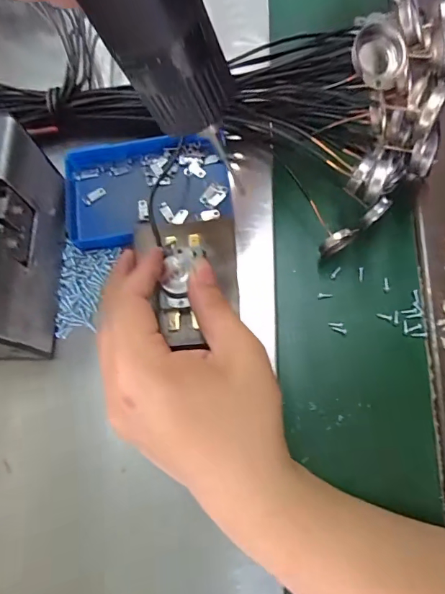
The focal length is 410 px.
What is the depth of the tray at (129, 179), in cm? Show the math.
Opposite edges: (65, 202), (229, 181)
Real size ≈ 11.7 cm
Size in the image = √((229 - 65)² + (202 - 181)²) = 165 px
Depth = focal length × real size / size in the image = 410 × 11.7 / 165 = 29.1 cm
